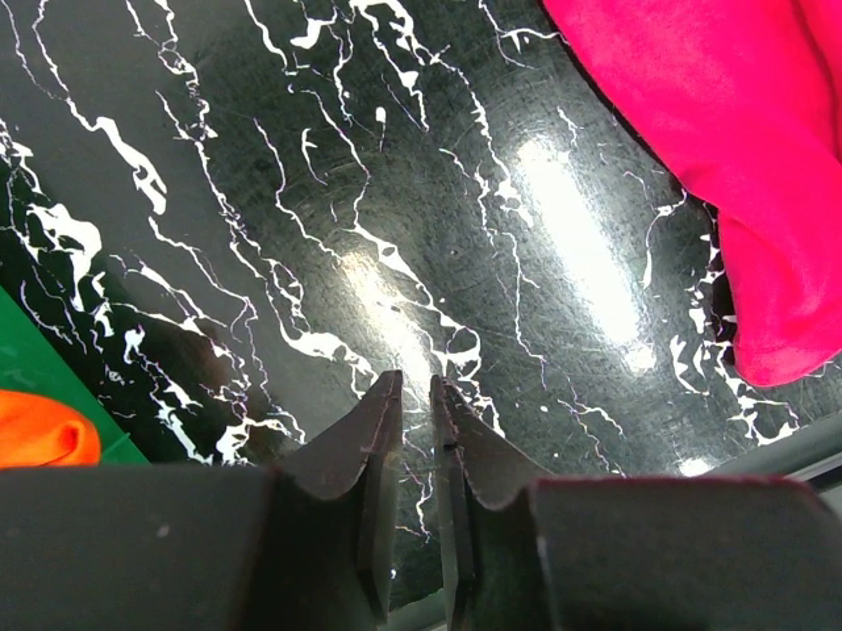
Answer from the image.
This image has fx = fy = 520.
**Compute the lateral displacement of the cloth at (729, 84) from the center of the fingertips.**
right by 136 millimeters

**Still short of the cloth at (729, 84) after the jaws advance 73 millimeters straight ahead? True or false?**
true

